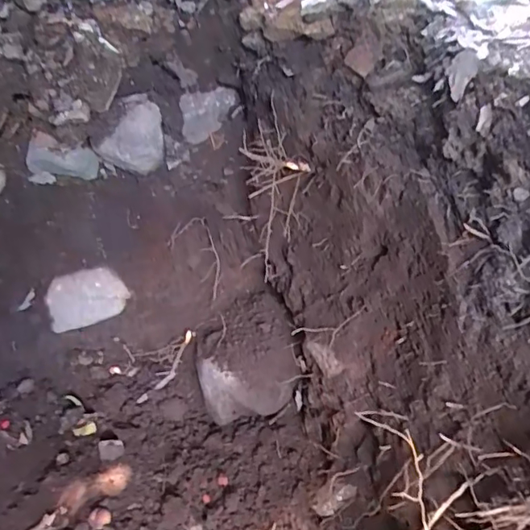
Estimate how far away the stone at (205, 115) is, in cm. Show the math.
Edges: (179, 102), (238, 102)
Real size ≈ 12.5 cm
Apparent size = 238 - 179 = 59 px
Focal length ≈ 520 px
Distance = focal length * real size / apparent size = 520 * 12.5 / 59 = 110.2 cm
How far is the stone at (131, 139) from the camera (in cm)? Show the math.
Edges: (138, 93), (138, 174)
Real size ≈ 16.5 cm
Apparent size = 174 - 93 = 81 px
Distance = focal length * real size / apparent size = 520 * 16.5 / 81 = 105.9 cm
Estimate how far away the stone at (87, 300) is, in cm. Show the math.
Edges: (48, 309), (126, 286)
Real size ≈ 21.6 cm
Apparent size = sqrt((126 - 48)^2 + (309 - 286)^2) = 81 px
Distance = focal length * real size / apparent size = 520 * 21.6 / 81 = 138.7 cm
